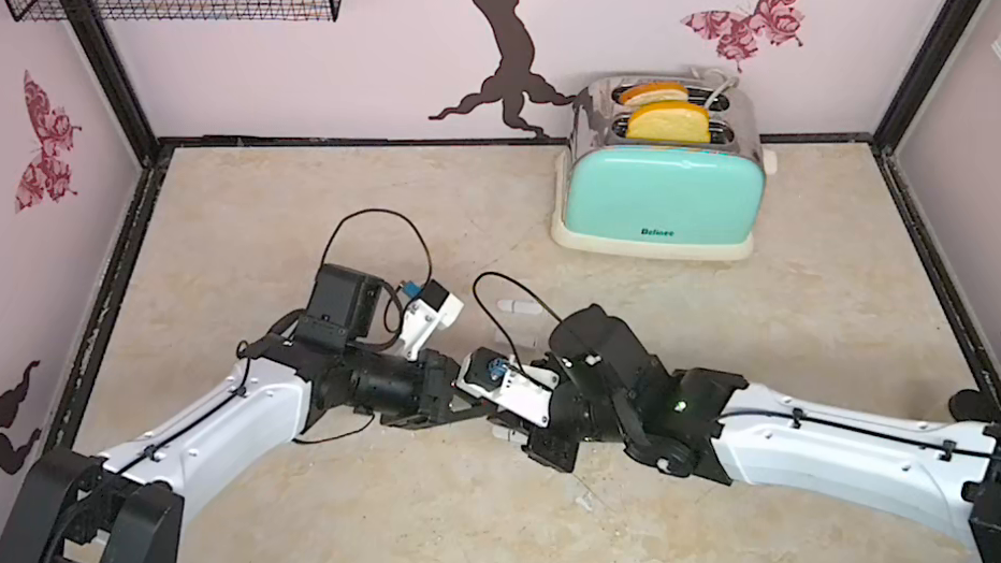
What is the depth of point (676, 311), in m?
1.037
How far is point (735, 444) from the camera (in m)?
0.572
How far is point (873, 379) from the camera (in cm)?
96.8
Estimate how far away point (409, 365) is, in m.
0.763
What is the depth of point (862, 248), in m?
1.110
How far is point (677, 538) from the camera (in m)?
0.852
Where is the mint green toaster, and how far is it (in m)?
(653, 170), 0.971 m
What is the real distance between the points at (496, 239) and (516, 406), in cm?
41.8
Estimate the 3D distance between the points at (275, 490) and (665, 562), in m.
0.439
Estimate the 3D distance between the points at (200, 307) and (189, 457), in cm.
59.2
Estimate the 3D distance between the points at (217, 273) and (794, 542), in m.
0.798
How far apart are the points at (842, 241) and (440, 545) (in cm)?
69.4
